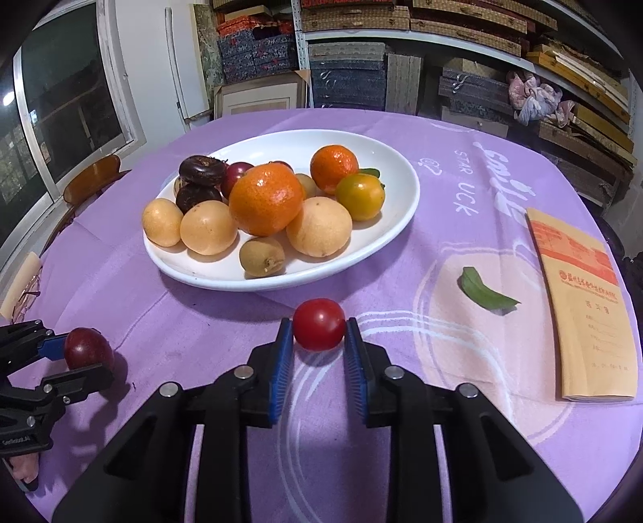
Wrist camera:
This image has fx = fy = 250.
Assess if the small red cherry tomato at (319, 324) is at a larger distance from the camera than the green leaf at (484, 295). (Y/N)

N.

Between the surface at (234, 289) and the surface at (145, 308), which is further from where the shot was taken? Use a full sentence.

For the surface at (145, 308) versus the surface at (234, 289), the deeper object is the surface at (145, 308).

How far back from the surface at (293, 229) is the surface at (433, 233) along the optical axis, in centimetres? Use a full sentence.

The surface at (433, 233) is more remote from the camera than the surface at (293, 229) by 3.2 cm.

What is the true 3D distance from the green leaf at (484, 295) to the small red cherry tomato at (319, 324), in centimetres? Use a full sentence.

The distance from the green leaf at (484, 295) to the small red cherry tomato at (319, 324) is 11.8 cm.

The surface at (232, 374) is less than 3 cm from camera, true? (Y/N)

N.

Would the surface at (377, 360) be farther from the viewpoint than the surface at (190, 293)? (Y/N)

N.

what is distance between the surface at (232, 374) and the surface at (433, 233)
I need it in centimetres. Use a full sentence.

The Euclidean distance from the surface at (232, 374) to the surface at (433, 233) measures 18.6 cm.

